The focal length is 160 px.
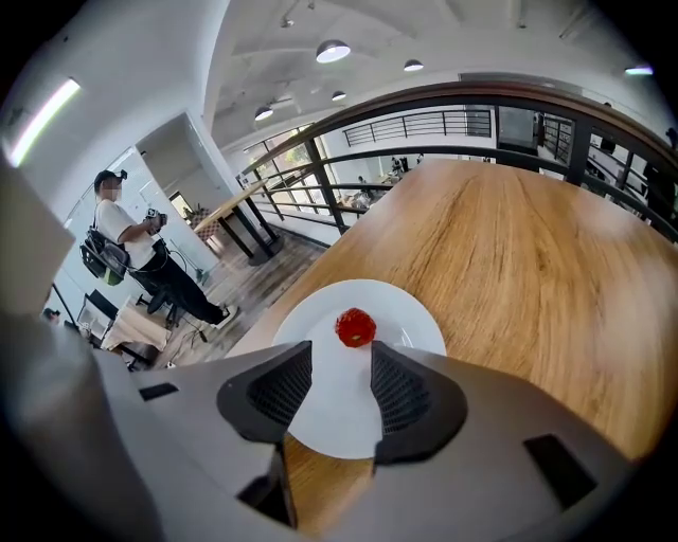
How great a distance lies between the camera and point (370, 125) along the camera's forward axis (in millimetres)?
4278

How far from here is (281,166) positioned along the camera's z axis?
4750 mm

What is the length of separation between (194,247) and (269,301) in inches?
79.93

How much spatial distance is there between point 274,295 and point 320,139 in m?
6.212

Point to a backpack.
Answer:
(123, 255)

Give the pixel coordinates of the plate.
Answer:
[329,409]

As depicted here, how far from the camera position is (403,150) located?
560mm

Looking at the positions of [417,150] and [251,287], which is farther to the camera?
[251,287]

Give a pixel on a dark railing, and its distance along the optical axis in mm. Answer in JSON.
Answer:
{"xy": [325, 182], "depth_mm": 988}

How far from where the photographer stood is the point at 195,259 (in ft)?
6.764

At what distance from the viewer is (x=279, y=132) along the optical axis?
3896 millimetres

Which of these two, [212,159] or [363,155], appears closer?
[363,155]

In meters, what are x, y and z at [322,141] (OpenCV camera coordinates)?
(-0.644, -4.703, 4.949)

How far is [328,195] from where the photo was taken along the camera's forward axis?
1051 mm

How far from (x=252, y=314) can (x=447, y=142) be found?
5753mm

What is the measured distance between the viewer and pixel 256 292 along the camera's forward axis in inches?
50.14

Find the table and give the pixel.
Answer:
(509, 254)

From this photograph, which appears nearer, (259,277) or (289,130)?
(259,277)

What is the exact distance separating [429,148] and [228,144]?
5.174m

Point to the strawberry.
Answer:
[354,328]

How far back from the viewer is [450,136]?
10.149ft

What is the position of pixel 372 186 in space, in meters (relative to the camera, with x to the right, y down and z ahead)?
(0.176, -0.455, 0.815)
